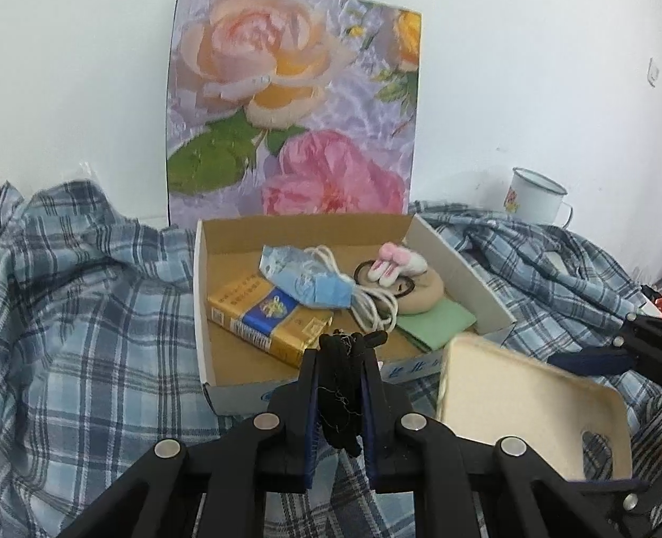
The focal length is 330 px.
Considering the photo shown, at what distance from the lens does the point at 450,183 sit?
1.702 ft

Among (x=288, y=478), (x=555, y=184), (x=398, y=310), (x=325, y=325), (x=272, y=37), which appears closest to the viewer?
(x=288, y=478)

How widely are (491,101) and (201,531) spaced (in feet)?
1.934

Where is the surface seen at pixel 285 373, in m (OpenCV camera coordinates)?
(-0.032, 0.072, 0.218)

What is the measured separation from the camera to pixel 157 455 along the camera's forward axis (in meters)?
0.063

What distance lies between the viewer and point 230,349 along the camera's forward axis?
22.6 centimetres

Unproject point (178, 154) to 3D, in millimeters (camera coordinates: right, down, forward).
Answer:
(-165, -123, 309)

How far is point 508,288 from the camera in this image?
1.092ft

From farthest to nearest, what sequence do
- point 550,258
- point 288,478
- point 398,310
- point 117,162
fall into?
point 550,258
point 117,162
point 398,310
point 288,478

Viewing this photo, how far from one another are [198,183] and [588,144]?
823mm

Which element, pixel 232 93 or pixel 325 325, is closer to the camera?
pixel 325 325

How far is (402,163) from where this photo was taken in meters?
0.385

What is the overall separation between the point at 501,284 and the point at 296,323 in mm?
242

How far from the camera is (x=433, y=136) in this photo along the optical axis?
17.85 inches

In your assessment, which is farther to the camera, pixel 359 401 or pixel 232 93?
pixel 232 93

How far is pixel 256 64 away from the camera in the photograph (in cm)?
29.5

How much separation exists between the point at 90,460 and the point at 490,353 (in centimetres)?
25.2

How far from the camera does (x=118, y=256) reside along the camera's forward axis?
0.838ft

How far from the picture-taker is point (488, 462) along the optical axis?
0.208 feet

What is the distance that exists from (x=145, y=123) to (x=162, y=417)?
0.322 metres

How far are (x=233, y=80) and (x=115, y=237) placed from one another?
19.9cm

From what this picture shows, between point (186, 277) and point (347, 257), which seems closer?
point (186, 277)

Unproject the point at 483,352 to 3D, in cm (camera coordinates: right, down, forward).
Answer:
(8.3, 4.5, 16.0)
